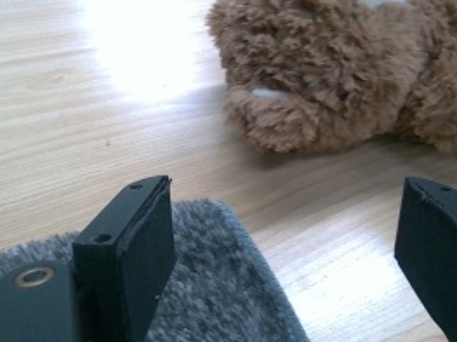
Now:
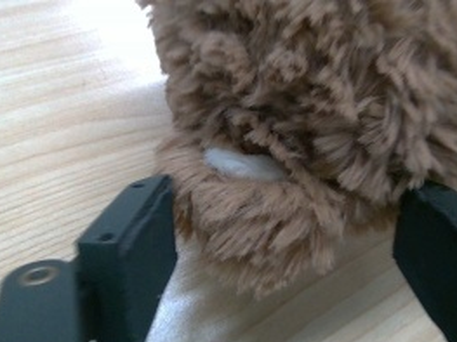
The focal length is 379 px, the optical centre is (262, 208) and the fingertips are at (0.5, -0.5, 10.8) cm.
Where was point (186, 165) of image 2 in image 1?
[243, 95]
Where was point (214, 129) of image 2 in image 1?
[257, 79]
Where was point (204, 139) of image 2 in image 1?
[251, 85]
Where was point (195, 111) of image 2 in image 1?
[248, 73]
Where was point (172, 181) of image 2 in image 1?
[232, 109]
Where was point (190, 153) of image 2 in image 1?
[244, 92]
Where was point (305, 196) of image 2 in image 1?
[299, 102]
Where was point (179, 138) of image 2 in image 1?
[239, 87]
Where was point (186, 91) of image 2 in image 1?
[244, 62]
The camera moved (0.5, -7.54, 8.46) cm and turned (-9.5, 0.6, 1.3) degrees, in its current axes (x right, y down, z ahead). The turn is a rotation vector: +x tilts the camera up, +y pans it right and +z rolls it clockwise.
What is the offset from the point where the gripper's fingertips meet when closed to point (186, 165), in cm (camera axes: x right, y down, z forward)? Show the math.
Match in image 1: (243, 95)
Lens distortion: small
With the camera's turn undone = (243, 95) rotated by (9.5, -0.6, -1.3) degrees = (234, 23)
Shift in y = 23 - 165 = -142 px
Pixels from centre = 23 - 208 = -185 px
Depth = (focal length * move down - pixels from centre * move ahead) / shift = (379 * (-7.54) - (-185) * 8.46) / (-142) = (-2857.66 - (-1565.1)) / (-142) = -1292.56 / (-142) = 9.1 cm
Right of the camera = (x - centre x) * depth / focal length = (186 - 262) * 9.1 / 379 = -1.8 cm
Down from the camera = (y - centre y) * depth / focal length = (165 - 208) * 9.1 / 379 = -1.0 cm
From the fingertips = (right, down, depth) - fingertips = (-1.8, -1.0, 9.1) - (0.5, -0.5, 10.8) = (-2.3, -0.5, -1.7) cm
Between the fingers? maybe
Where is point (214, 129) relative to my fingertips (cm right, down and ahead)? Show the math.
Match in image 1: (257, 79)
Lens distortion: small
With the camera's turn undone = (257, 79) rotated by (9.5, -0.6, -1.3) degrees = (249, 4)
Shift in y = 4 - 129 = -125 px
Pixels from centre = 4 - 208 = -204 px
Depth = (focal length * move down - pixels from centre * move ahead) / shift = (379 * (-7.54) - (-204) * 8.46) / (-125) = (-2857.66 - (-1725.84)) / (-125) = -1131.82 / (-125) = 9.1 cm
Right of the camera = (x - centre x) * depth / focal length = (214 - 262) * 9.1 / 379 = -1.2 cm
Down from the camera = (y - centre y) * depth / focal length = (129 - 208) * 9.1 / 379 = -1.9 cm
From the fingertips = (right, down, depth) - fingertips = (-1.2, -1.9, 9.1) - (0.5, -0.5, 10.8) = (-1.7, -1.4, -1.7) cm
Between the fingers? no
